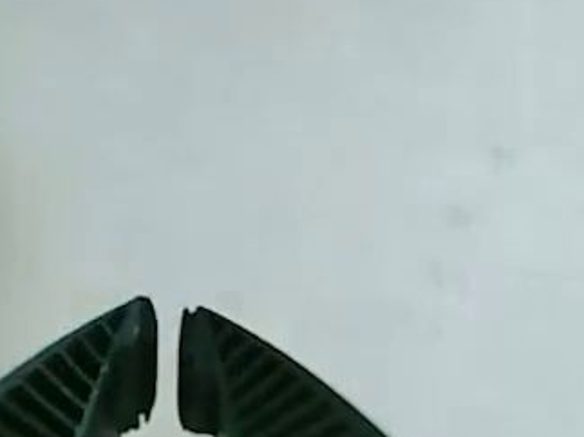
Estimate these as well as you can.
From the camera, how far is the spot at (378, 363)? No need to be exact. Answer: The camera is 31 cm from the spot at (378, 363).
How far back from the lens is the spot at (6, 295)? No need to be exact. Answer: I'd say 31 cm.
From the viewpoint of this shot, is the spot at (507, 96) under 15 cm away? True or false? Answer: False.
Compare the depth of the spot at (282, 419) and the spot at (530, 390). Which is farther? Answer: The spot at (530, 390) is further.
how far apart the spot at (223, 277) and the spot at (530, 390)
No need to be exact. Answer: roughly 12 cm
